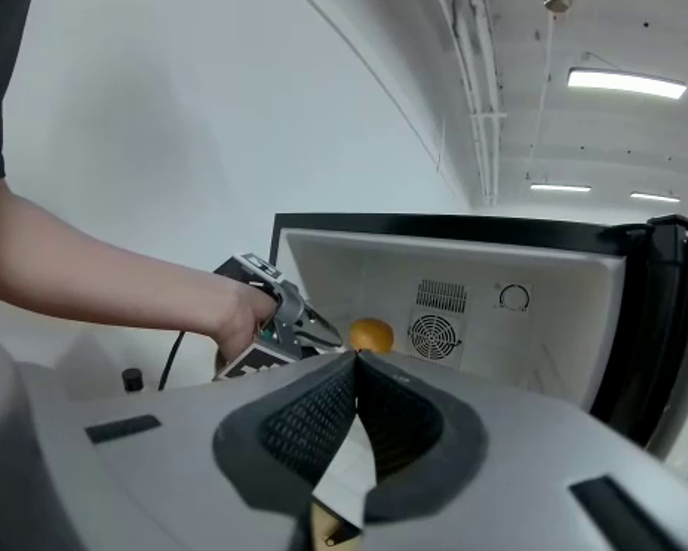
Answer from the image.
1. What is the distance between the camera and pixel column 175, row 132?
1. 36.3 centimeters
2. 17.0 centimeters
1
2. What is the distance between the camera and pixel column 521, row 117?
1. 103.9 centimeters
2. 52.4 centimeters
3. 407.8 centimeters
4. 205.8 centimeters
4
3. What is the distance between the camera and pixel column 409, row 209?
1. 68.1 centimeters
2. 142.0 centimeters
2
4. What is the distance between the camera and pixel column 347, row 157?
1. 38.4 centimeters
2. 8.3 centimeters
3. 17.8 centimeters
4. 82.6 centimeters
4
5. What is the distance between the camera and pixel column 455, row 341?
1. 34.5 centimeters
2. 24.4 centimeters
1
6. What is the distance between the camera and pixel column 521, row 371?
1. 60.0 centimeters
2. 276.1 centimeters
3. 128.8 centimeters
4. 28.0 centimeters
4
